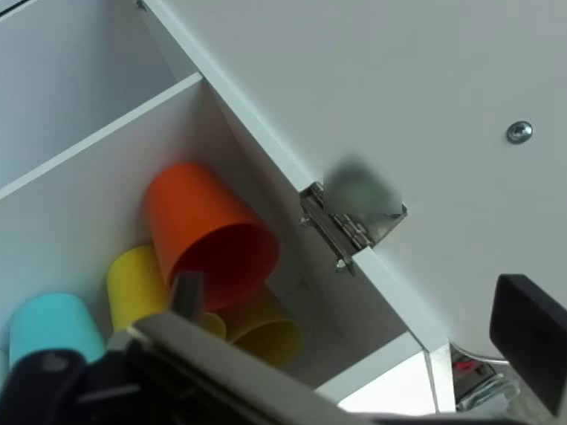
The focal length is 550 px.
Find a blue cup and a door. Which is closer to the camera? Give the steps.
Blue cup: pixel (56, 325), depth ≈ 38.3 cm
Door: pixel (513, 42), depth ≈ 23.0 cm
Depths: 23.0 < 38.3
Answer: door
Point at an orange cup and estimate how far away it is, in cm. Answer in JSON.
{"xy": [203, 220], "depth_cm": 33.3}
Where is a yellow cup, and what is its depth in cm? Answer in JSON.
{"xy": [134, 287], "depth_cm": 38.2}
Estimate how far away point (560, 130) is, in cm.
20.8
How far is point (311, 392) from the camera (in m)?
0.089
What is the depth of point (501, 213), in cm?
21.2
